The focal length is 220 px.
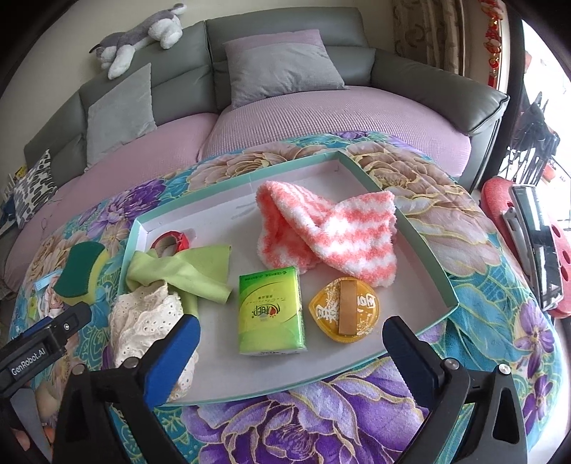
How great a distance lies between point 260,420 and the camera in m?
0.127

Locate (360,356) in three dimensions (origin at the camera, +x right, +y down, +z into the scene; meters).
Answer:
(0.054, 0.078, 0.146)

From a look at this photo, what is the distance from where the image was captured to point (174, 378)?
75 millimetres

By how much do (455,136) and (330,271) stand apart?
643 mm

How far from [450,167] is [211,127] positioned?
2.667ft

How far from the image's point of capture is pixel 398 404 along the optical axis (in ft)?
0.391

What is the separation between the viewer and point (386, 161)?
283 millimetres

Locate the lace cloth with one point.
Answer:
(142,321)

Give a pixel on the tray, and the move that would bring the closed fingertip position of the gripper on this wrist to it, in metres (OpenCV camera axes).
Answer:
[413,241], offset (0.110, -0.046, 0.046)

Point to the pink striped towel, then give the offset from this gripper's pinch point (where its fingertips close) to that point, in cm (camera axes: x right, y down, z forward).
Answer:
(321,228), offset (2.3, -5.4, 3.2)

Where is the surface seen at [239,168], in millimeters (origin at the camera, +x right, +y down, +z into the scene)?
(-80, -133, 325)

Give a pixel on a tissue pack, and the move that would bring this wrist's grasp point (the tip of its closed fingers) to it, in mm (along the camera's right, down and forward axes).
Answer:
(271, 314), offset (-14, 7, 21)

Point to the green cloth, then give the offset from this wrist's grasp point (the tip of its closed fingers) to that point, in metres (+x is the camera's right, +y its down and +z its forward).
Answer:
[200, 271], offset (-0.085, -0.019, 0.064)

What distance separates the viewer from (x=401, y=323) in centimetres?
9.0

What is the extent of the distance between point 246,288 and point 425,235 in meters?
0.175

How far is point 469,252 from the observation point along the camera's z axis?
0.161 m

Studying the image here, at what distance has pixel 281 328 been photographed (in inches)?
5.67

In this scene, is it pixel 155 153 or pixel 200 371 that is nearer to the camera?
pixel 200 371

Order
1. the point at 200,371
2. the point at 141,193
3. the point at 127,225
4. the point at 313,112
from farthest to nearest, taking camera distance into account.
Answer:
the point at 313,112, the point at 141,193, the point at 127,225, the point at 200,371

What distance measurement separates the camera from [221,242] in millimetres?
231

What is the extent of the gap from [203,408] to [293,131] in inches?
19.08

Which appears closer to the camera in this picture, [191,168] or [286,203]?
[286,203]
